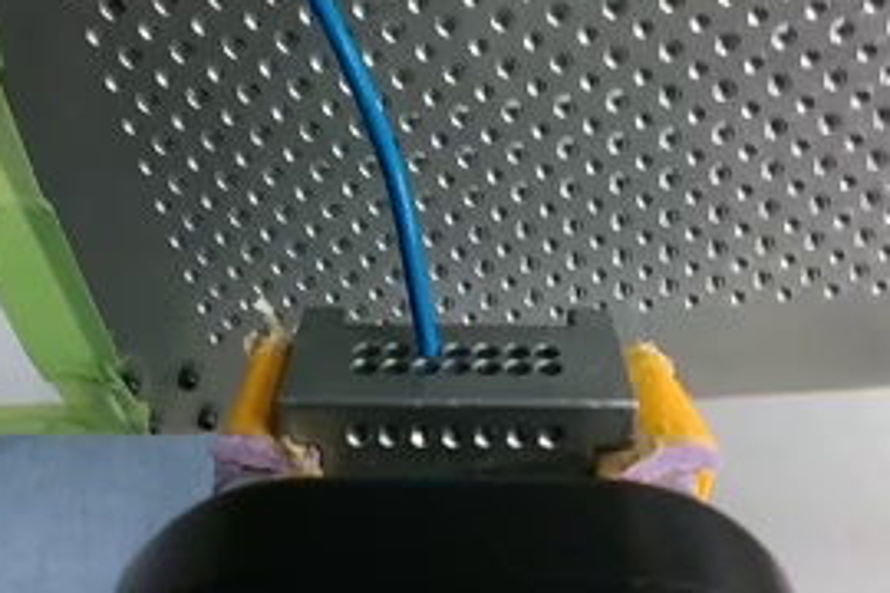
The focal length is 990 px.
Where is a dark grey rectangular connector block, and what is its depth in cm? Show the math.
Position in the image: (512, 406)
Opposite edges: (281, 392), (631, 392)
Size in the image = 631 − 281 = 350 px
True size ≈ 4.4 cm
Distance from the camera = focal length × true size / size in the image = 990 × 4.4 / 350 = 12.4 cm
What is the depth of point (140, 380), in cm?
48.6
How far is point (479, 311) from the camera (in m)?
0.451
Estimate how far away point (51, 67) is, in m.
0.377
